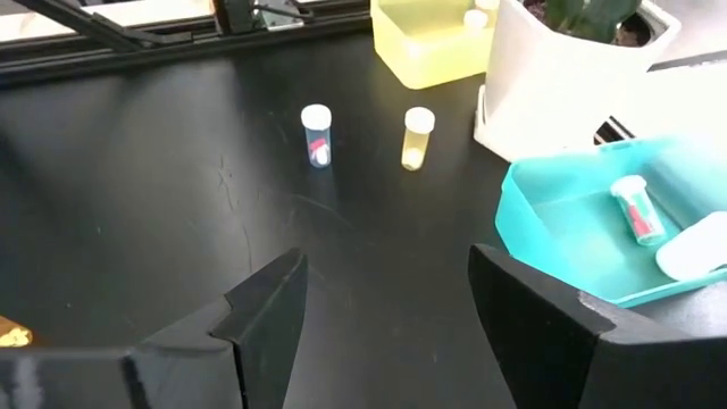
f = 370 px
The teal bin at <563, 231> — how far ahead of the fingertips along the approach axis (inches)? 8.2 inches
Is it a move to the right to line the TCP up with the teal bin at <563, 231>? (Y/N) Y
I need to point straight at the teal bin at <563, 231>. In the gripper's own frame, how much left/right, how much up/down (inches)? right by 6.8 inches, down by 3.4 inches
